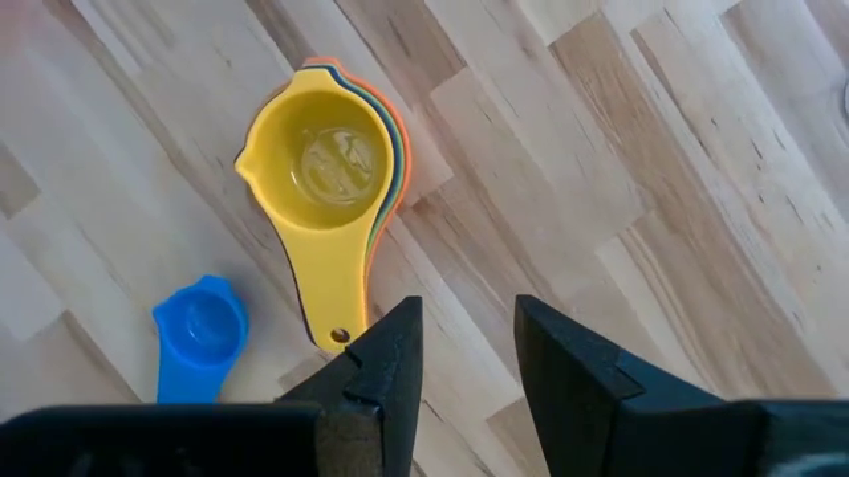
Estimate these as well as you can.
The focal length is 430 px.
From the viewpoint of this photo, the yellow cup seen at (325, 164) is 24.6 centimetres away.
To bring the tool in line with the yellow cup seen at (325, 164), nudge it left.
